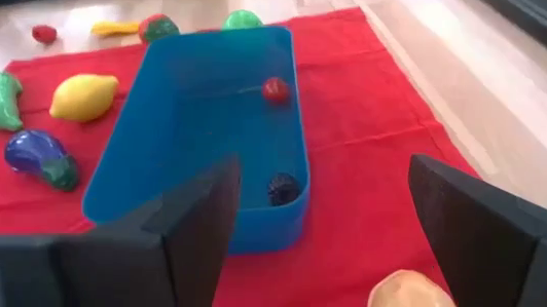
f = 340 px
Which way, right or left in the camera's view, would the red round fruit @ (275, 87) move if kicked on the side turned toward the lemon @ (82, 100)? right
To line the red round fruit @ (275, 87) up vertically with the lemon in the picture, must the red round fruit @ (275, 87) slide to the right? no
To approach the tan potato from its side facing away from the gripper, should you come in from the right or left, in the camera's view? right
Sorting detections by x ascending, would the tan potato come after or before an object sitting exactly at the image centre? after
